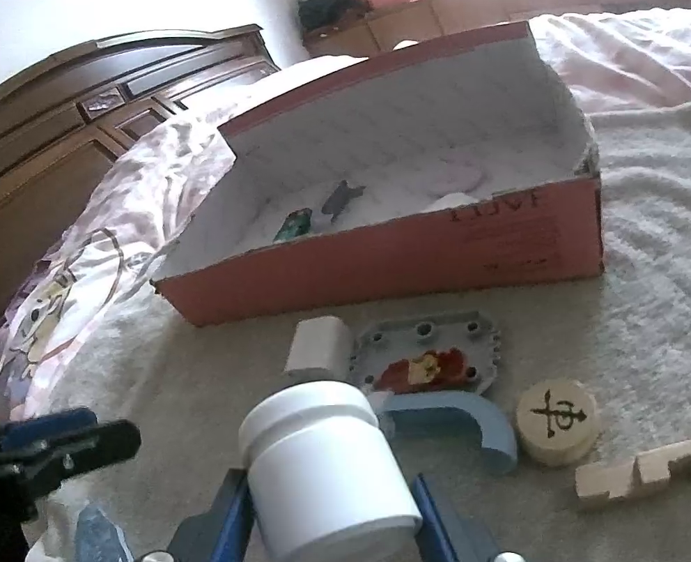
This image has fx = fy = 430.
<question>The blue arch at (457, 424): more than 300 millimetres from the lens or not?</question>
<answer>no</answer>
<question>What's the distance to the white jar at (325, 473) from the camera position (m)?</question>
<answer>0.090</answer>
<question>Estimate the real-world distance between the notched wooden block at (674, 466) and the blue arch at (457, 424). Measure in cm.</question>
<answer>8.3</answer>
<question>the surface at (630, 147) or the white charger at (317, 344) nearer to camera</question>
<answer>white charger at (317, 344)</answer>
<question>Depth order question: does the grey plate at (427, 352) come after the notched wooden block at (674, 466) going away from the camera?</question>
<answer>yes</answer>
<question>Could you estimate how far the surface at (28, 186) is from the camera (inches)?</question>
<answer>33.3</answer>
